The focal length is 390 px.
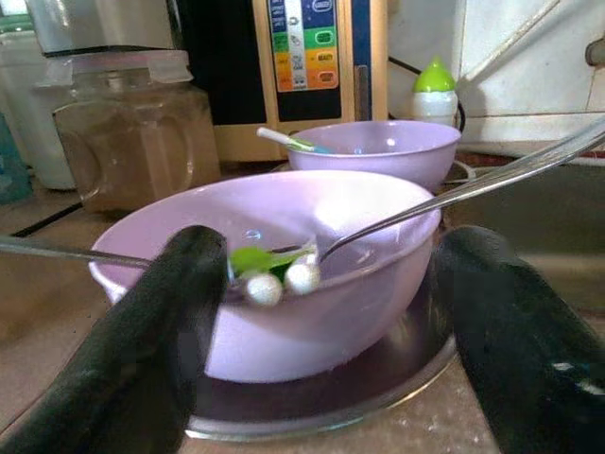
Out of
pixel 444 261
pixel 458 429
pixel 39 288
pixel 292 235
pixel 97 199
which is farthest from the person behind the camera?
pixel 97 199

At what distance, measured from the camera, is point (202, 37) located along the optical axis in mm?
412

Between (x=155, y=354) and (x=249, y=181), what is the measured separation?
183 mm

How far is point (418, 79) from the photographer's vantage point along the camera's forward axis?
44.4cm

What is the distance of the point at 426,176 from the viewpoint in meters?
0.28

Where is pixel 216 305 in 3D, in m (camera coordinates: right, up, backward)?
(-0.022, -0.020, -0.094)

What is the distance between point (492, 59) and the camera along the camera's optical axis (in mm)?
491

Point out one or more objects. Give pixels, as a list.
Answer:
- metal plate (378, 377)

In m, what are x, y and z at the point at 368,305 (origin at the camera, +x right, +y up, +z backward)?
(0.021, -0.026, -0.125)

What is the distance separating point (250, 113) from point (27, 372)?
322 millimetres

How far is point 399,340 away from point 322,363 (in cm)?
5.9

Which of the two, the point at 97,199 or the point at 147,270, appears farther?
the point at 97,199

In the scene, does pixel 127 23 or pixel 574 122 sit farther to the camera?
pixel 574 122

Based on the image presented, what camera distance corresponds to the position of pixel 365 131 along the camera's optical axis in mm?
379

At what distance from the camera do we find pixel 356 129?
1.245ft

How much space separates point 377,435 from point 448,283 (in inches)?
3.09

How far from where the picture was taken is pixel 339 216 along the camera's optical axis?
223 mm

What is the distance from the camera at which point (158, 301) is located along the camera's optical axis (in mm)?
68
